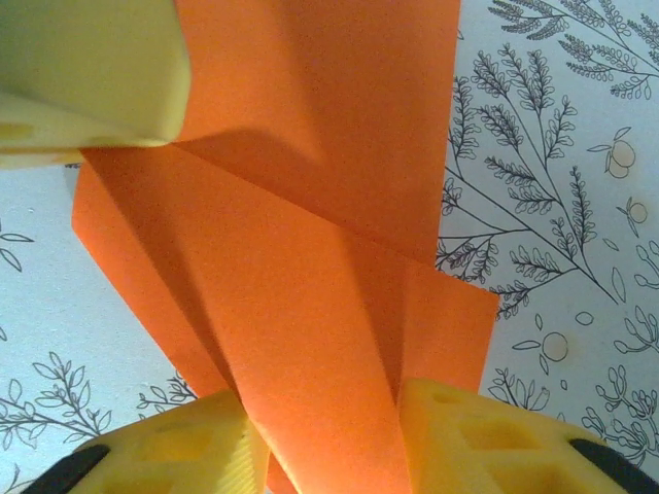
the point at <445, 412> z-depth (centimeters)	7.3
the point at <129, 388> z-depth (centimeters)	10.0
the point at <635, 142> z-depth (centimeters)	13.6
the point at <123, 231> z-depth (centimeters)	9.9
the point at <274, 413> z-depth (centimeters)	9.3
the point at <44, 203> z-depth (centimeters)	10.0
